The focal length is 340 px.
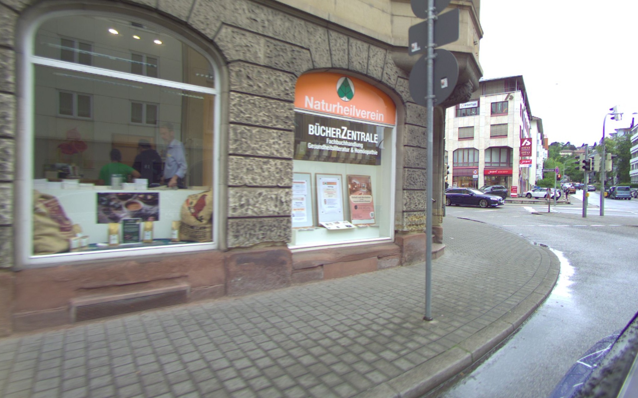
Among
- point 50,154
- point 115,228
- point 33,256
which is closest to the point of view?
point 33,256

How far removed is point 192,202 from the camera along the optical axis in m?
4.36

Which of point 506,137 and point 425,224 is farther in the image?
point 506,137

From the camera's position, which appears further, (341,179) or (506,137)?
(506,137)

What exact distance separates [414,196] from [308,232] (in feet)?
7.22

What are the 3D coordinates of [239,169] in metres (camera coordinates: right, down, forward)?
(-1.00, -0.36, 4.30)

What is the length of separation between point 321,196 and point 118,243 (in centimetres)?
310

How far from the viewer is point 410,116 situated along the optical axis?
20.3ft

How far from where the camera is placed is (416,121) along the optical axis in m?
6.24

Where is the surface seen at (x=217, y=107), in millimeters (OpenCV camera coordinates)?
(-1302, -1137, 4360)

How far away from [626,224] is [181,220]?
16.7m

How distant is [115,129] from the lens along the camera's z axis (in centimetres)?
763

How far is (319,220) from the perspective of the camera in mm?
5868

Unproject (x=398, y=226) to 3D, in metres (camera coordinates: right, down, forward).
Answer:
(1.46, 0.48, 6.33)

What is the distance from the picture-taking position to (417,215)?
21.1 ft

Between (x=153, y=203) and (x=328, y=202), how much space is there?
2.78m

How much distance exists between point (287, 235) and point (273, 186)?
120 cm

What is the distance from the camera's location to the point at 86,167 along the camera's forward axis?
7332 millimetres

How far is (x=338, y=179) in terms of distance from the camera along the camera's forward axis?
20.1 ft

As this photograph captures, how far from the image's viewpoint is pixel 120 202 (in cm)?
419

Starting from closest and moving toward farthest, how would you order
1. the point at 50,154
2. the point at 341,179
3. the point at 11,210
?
the point at 11,210 < the point at 341,179 < the point at 50,154

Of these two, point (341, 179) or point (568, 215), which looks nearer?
point (341, 179)

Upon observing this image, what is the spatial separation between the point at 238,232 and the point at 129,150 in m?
6.49
